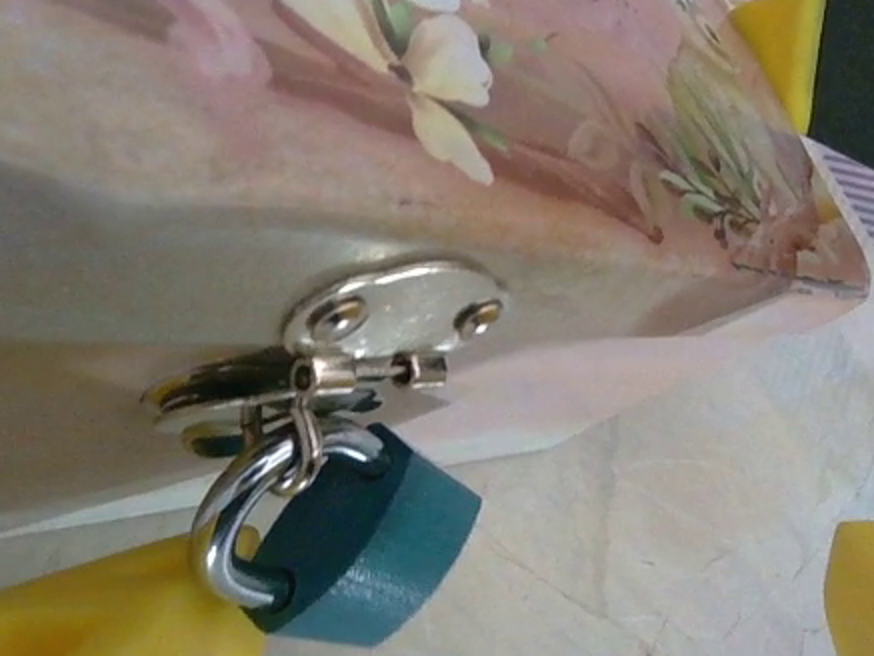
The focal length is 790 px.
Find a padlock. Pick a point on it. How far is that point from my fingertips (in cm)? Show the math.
Where the fingertips would meet: pixel (547, 565), depth ~ 9.3 cm
Padlock: pixel (359, 551), depth ~ 7.4 cm
Forward = object depth - fingertip depth = 7.4 - 9.3 = -1.9 cm
Right of the fingertips ~ -1.8 cm
Down from the fingertips ~ -0.9 cm
Straight-line distance = sqrt(forward**2 + right**2 + down**2) = sqrt((-1.9)**2 + (-1.8)**2 + (-0.9)**2) = 2.8 cm
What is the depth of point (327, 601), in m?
0.07
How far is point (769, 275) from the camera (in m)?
0.11
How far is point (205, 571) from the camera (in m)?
0.07
